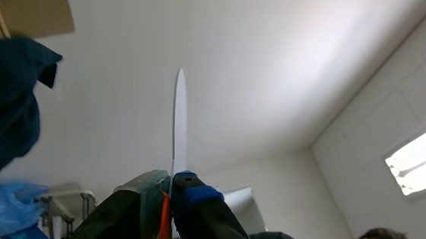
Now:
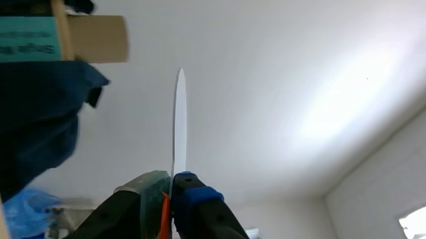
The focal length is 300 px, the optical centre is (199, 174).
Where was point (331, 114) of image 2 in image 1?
[308, 62]
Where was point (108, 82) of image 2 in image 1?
[61, 57]
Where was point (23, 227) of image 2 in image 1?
[14, 220]
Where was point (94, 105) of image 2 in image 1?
[50, 85]
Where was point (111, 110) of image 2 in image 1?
[80, 88]
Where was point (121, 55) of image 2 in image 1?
[67, 25]
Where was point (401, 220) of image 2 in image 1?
[387, 159]
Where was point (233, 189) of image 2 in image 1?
[222, 150]
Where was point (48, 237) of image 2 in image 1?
[42, 226]
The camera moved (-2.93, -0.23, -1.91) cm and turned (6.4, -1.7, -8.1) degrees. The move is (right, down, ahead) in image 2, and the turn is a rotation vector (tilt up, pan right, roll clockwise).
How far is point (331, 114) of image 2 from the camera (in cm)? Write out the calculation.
Same point in image 1: (308, 62)
Lens distortion: small
Corrected for the turn = (308, 62) rotated by (-6.4, 1.7, 8.1) degrees = (327, 114)
Disparity in x = 327 − 331 = -4 px, too small to triangulate
Depth ≈ 155.5 cm
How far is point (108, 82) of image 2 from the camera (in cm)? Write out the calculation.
Same point in image 1: (61, 57)
Lens distortion: small
Corrected for the turn = (61, 57) rotated by (-6.4, 1.7, 8.1) degrees = (91, 79)
Disparity in x = 91 − 108 = -17 px
Pixels from centre = 91 − 199 = -108 px
Depth = (focal length × move right − pixels from centre × move ahead) ÷ disparity = (300 × (-2.93) − (-108) × (-1.91)) ÷ (-17) = (-879 − 206.28) ÷ (-17) = -1085.28 ÷ (-17) = 63.8 cm
